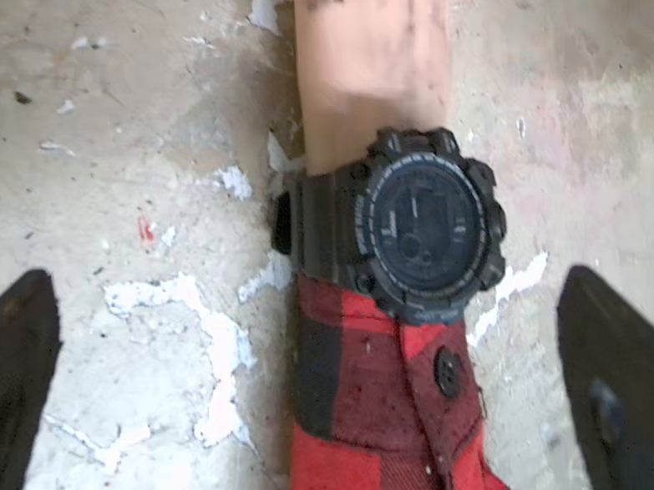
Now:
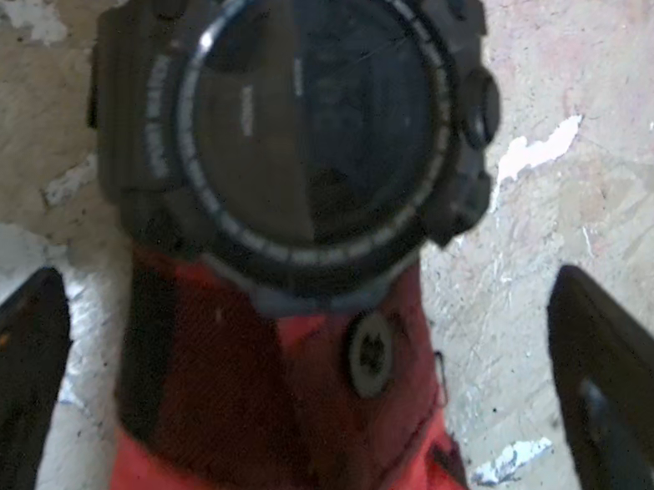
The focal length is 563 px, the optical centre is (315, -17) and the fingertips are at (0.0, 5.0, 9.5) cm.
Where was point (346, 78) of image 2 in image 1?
[435, 208]
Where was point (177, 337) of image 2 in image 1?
[342, 366]
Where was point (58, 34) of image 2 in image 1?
[247, 192]
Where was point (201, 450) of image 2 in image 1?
[360, 431]
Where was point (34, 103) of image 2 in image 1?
[235, 235]
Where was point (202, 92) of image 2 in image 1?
[376, 214]
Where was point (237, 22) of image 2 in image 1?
[388, 181]
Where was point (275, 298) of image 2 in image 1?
[415, 311]
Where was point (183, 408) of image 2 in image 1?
[348, 408]
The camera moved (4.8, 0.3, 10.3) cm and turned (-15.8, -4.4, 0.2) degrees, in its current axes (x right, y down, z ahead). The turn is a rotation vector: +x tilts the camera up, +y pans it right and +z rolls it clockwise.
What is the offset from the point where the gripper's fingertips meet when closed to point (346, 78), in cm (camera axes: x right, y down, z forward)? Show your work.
Match in image 1: (435, 208)
Lens distortion: small
Corrected for the turn = (435, 208) rotated by (15.8, 4.4, -0.2) degrees = (472, 44)
Parallax in x = 472 - 346 = 126 px
Pixels from centre = 472 - 315 = 157 px
Depth = (focal length · move right - pixels from centre · move ahead) / parallax = (563 · 4.8 - 157 · 10.3) / 126 = (2702.4 - 1617.1) / 126 = 1085.3 / 126 = 8.6 cm
Right of the camera = (x - centre x) · depth / focal length = (346 - 315) · 8.6 / 563 = 0.5 cm
Down from the camera = (y - centre y) · depth / focal length = (78 - (-17)) · 8.6 / 563 = 1.5 cm
From the fingertips = (right, down, depth) - fingertips = (0.5, 1.5, 8.6) - (0.0, 5.0, 9.5) = (0.5, -3.5, -0.9) cm
If I closed now, would that point be between the fingertips? no
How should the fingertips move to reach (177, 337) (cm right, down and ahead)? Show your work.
Match in image 1: (342, 366)
Lens distortion: small
Corrected for the turn = (342, 366) rotated by (15.8, 4.4, -0.2) degrees = (380, 172)
Parallax in x = 380 - 177 = 203 px
Pixels from centre = 380 - 315 = 65 px
Depth = (focal length · move right - pixels from centre · move ahead) / parallax = (563 · 4.8 - 65 · 10.3) / 203 = (2702.4 - 669.5) / 203 = 2032.9 / 203 = 10.0 cm
Right of the camera ≈ -2.5 cm
Down from the camera ≈ 5.9 cm
From the fingertips = (right, down, depth) - fingertips = (-2.5, 5.9, 10.0) - (0.0, 5.0, 9.5) = (-2.5, 0.9, 0.5) cm
If I closed now, would that point be between the fingertips? maybe
